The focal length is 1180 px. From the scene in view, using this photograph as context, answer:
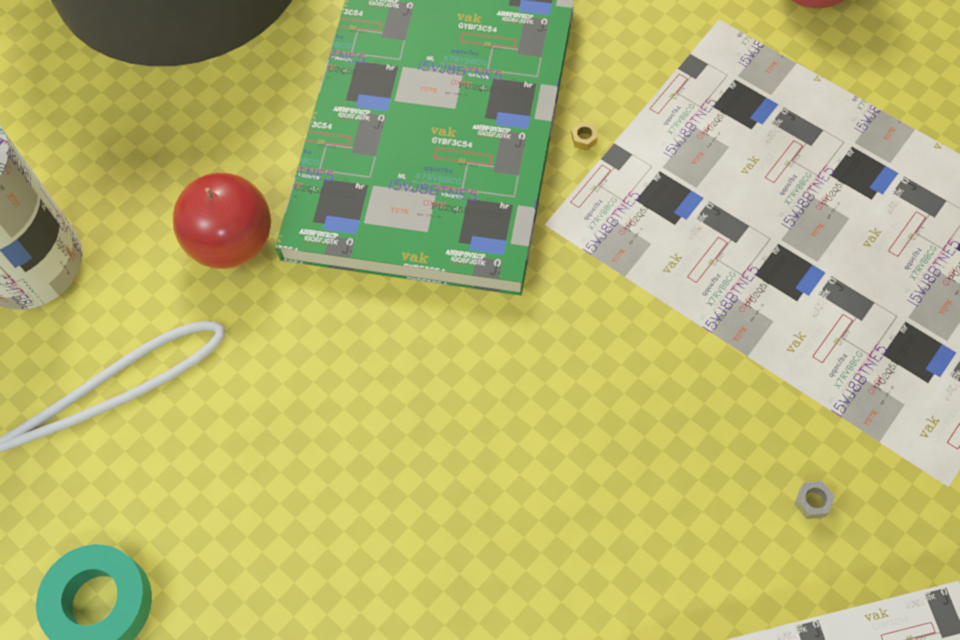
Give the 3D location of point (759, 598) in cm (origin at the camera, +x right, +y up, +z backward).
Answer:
(16.0, -15.9, -67.6)

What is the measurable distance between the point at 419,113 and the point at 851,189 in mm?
293

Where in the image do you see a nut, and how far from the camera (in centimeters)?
(587,130), 80.9 centimeters

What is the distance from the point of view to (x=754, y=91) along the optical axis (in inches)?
32.35

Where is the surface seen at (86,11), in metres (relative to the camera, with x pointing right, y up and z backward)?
(-0.268, 0.210, -0.805)

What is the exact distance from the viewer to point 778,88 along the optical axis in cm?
82.2

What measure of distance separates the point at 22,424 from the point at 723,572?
1.426 feet

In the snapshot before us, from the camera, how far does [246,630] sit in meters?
0.680

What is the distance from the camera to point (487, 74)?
0.813 m

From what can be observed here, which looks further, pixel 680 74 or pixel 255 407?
pixel 680 74

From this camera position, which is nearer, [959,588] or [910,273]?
[959,588]

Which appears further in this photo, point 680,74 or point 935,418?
point 680,74

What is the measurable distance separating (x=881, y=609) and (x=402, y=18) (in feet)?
1.639

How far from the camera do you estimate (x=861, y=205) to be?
781 millimetres

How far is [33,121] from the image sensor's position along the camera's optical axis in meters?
0.834

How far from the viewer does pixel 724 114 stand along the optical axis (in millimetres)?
815

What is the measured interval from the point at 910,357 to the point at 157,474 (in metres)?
0.470

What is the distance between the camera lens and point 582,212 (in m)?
0.786
